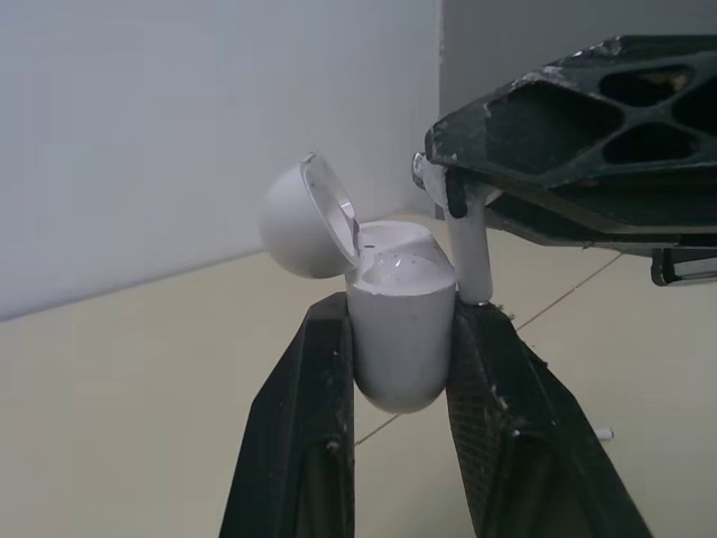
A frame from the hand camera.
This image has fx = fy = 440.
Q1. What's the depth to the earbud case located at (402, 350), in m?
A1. 0.078 m.

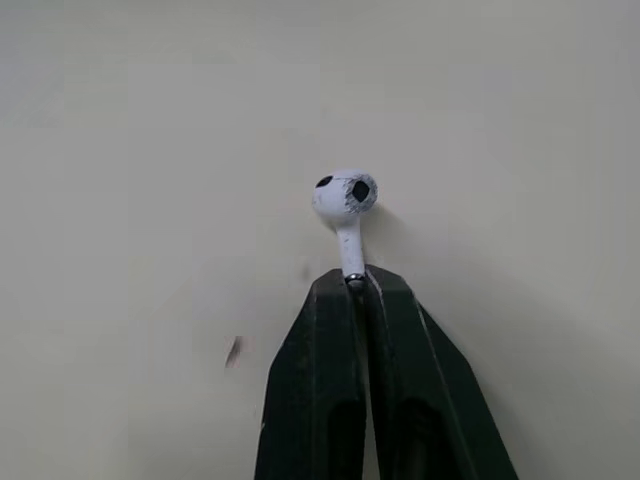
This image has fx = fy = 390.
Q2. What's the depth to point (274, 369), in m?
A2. 0.066 m.

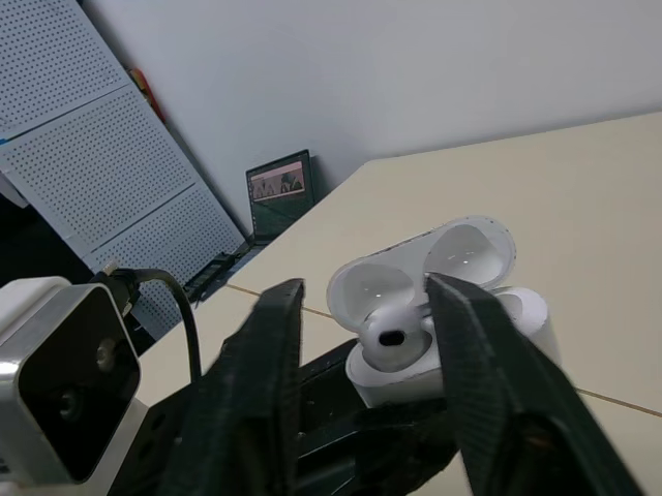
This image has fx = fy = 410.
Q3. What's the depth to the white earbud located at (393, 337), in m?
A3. 0.100 m.

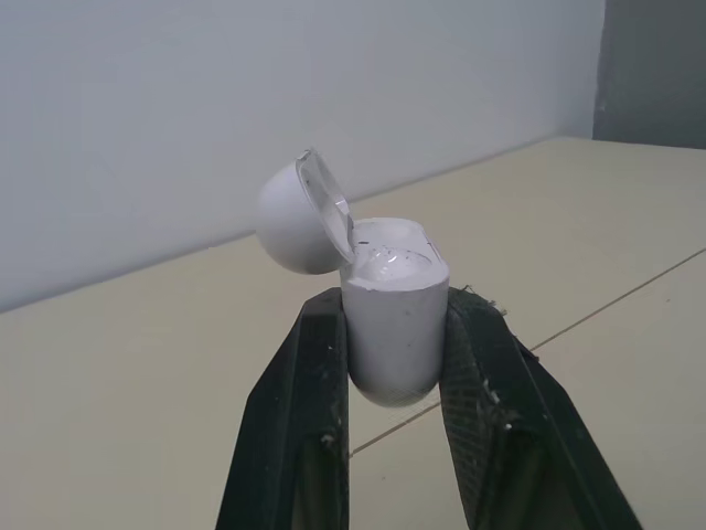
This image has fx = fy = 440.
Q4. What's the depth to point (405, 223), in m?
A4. 0.091 m.

